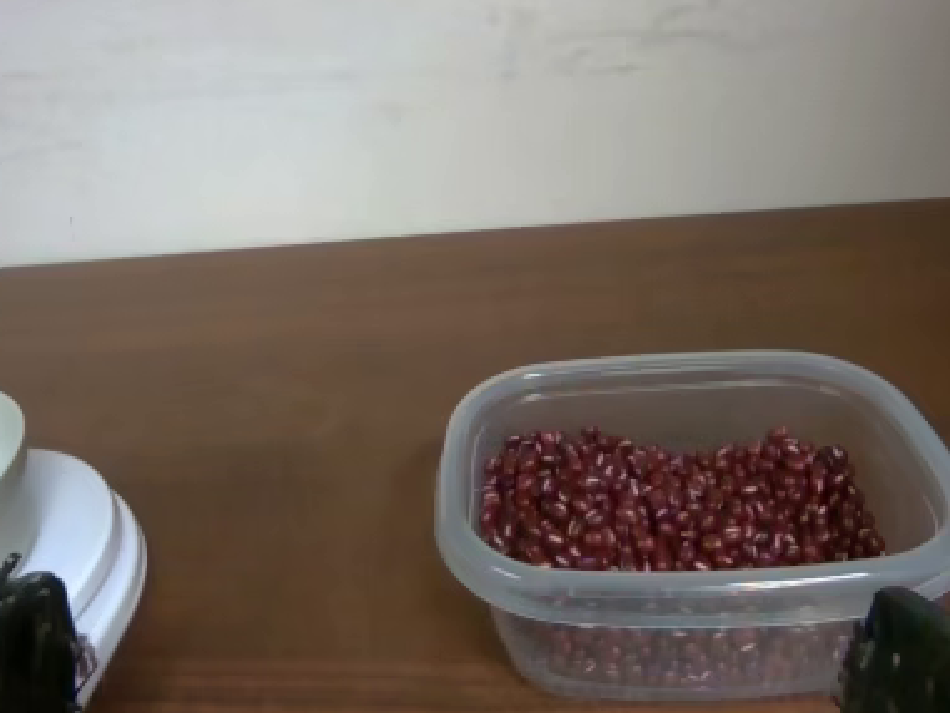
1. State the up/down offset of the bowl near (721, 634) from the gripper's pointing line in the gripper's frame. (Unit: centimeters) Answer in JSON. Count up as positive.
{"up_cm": -10.8}
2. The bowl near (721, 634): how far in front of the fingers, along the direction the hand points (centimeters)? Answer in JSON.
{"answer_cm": 10.5}
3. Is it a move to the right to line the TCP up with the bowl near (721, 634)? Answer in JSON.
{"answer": true}
